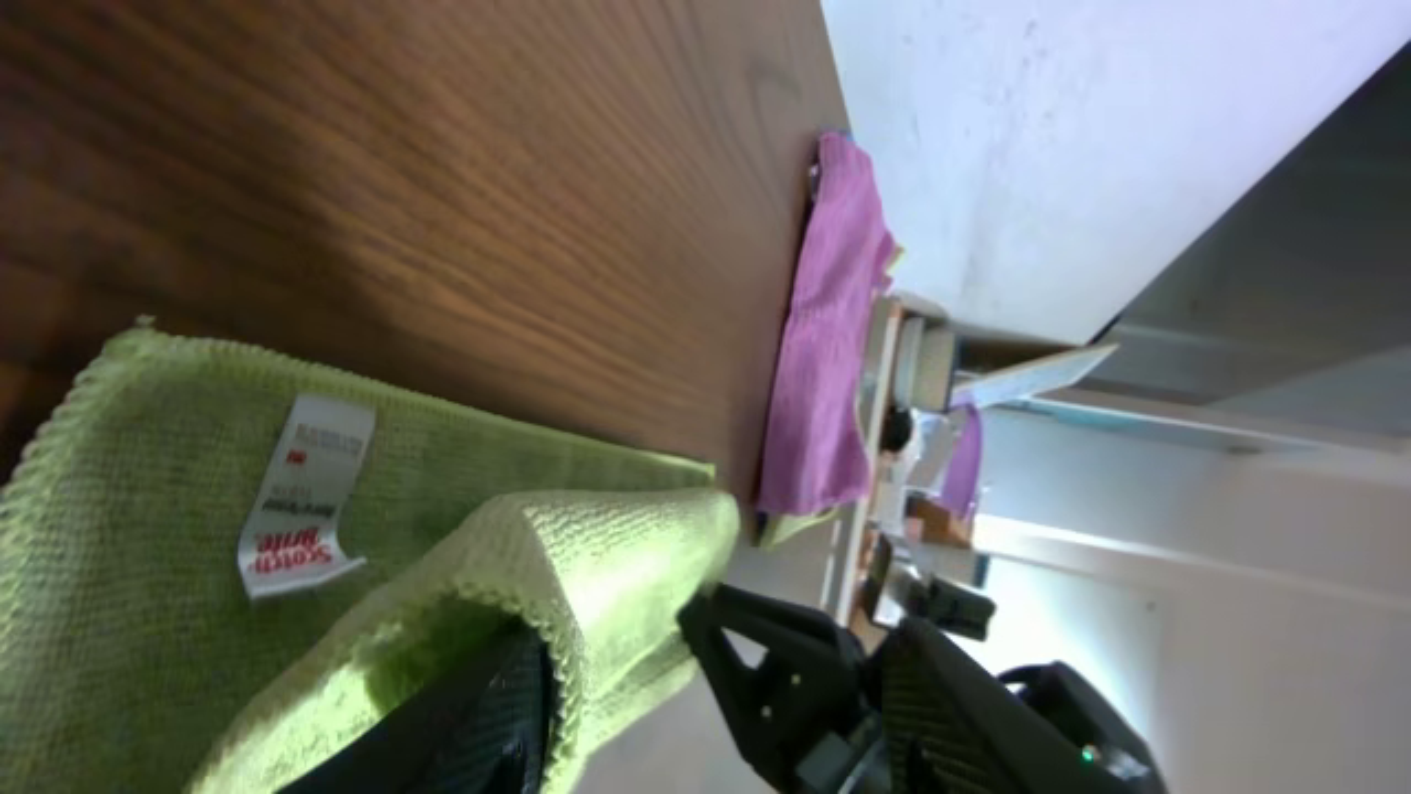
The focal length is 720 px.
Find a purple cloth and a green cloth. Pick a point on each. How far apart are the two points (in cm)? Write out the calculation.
Purple cloth: at (801, 453), depth: about 52.4 cm
Green cloth: at (144, 651), depth: about 11.6 cm
Gap in the image plane: about 15.9 cm
Depth gap = 52.4 - 11.6 = 40.8 cm
Total distance = sqrt(gap in the image plane^2 + depth gap^2) = sqrt(15.9^2 + 40.8^2) = 43.8 cm
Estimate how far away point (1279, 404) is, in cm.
214.3
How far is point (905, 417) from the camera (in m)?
1.448
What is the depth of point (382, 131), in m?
0.144
